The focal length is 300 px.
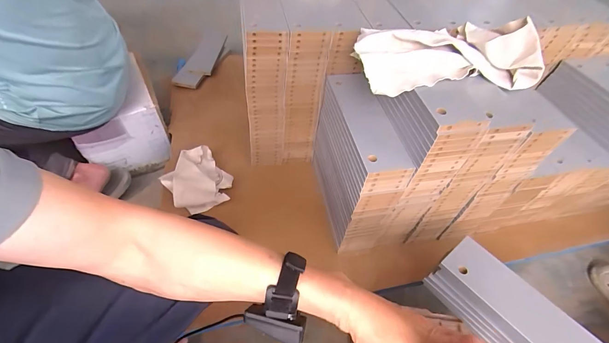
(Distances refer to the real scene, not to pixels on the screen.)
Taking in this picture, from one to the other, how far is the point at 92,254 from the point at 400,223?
529 mm

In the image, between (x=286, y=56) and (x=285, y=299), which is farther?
(x=286, y=56)

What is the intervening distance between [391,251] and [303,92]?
423 millimetres

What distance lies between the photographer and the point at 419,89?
0.47 metres

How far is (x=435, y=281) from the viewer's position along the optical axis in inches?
20.19

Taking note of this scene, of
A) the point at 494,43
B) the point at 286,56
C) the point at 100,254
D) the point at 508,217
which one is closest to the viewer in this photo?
the point at 100,254

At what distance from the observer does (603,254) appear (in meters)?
0.84

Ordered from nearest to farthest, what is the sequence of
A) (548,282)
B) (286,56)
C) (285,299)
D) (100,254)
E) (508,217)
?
1. (100,254)
2. (285,299)
3. (286,56)
4. (508,217)
5. (548,282)

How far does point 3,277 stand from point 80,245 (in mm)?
205

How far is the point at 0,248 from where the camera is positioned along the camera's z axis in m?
0.21

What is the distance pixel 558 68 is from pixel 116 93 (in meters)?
1.02

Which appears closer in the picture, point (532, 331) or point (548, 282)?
point (532, 331)

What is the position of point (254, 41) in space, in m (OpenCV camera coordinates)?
(-0.091, -0.238, 0.553)

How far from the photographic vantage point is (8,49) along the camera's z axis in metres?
0.51

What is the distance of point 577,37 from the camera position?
2.148ft

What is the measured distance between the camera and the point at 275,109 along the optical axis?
682 mm

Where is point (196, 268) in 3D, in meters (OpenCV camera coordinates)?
(-0.113, 0.100, 0.313)

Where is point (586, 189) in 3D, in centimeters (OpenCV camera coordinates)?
(61.1, 3.9, 65.3)

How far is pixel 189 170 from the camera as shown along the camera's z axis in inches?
29.15

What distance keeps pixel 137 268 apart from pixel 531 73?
2.026 feet

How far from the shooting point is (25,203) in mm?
209

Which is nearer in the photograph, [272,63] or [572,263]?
[272,63]

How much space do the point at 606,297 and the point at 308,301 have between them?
87.9 centimetres
